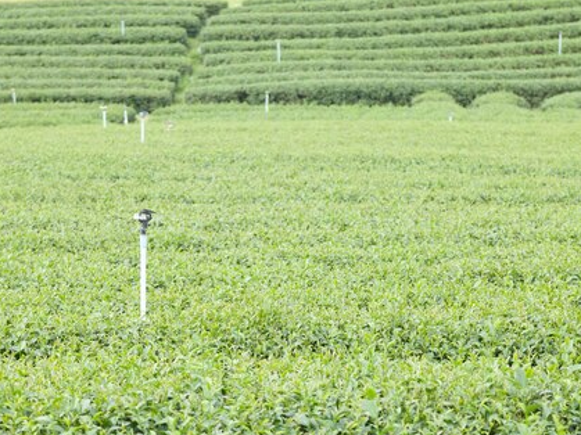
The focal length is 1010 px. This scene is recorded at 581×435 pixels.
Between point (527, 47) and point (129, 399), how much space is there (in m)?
36.9

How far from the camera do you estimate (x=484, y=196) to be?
17705 millimetres

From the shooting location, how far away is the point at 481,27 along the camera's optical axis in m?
44.5

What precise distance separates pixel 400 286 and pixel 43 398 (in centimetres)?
500

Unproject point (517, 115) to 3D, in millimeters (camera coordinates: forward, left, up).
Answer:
(32482, -7348, 3293)

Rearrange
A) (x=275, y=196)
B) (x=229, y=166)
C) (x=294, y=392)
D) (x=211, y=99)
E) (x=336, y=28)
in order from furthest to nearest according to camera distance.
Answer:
(x=336, y=28)
(x=211, y=99)
(x=229, y=166)
(x=275, y=196)
(x=294, y=392)

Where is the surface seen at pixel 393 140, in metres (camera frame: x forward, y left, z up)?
(25.07, -2.56, 1.92)

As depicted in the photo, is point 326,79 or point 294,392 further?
point 326,79

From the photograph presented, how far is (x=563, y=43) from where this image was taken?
41.8m

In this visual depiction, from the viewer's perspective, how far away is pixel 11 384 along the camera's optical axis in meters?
8.09

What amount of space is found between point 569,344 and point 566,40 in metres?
35.1

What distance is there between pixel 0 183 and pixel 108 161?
9.79ft

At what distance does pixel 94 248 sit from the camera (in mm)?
14021

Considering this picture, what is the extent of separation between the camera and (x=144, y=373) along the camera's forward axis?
8397 millimetres

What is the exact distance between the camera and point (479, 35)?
141 feet

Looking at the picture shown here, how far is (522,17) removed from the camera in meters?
44.6

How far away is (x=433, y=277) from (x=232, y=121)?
20452mm

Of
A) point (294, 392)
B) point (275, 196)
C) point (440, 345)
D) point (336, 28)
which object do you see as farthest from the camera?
point (336, 28)

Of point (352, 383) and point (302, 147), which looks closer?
point (352, 383)

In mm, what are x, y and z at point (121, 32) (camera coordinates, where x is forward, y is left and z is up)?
(44372, 7461, 8165)

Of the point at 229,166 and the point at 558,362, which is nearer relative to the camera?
the point at 558,362

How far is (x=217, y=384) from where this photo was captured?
26.3ft

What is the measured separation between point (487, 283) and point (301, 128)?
56.2 feet
